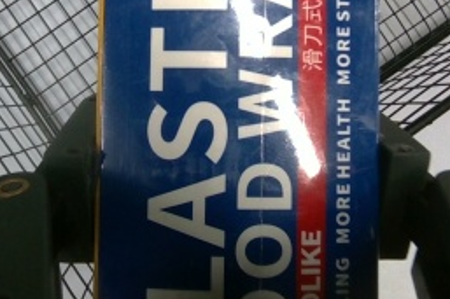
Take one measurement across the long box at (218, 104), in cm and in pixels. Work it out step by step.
Physical span ≈ 5.5 cm
Endpoints: (98, 104), (377, 104)
Span in the image = 377 − 98 = 279 px
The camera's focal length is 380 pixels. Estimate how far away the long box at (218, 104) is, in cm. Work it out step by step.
Depth = focal length × physical span / span in the image = 380 × 5.5 / 279 = 7.5 cm
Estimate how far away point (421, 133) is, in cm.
22.4
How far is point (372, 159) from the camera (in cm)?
7.4
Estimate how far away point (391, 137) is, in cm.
7.7
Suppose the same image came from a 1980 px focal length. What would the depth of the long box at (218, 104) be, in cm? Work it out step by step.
Depth = focal length × physical span / span in the image = 1980 × 5.5 / 279 = 39.0 cm
